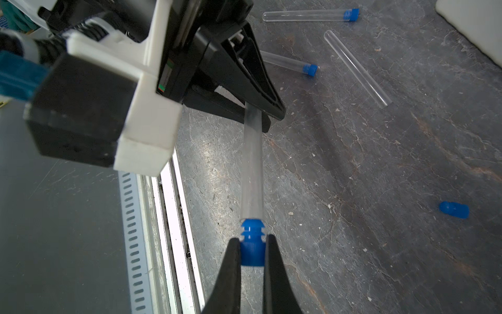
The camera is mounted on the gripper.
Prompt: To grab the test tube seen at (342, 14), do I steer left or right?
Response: Right.

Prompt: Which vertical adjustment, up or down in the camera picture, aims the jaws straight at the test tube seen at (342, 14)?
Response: Up.

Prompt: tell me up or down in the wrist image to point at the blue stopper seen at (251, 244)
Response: Up.

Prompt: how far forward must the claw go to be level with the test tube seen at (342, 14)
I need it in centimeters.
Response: 30.4 cm.

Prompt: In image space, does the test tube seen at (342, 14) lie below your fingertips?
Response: No.

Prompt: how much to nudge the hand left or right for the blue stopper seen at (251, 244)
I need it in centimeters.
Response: 0.2 cm to the right.

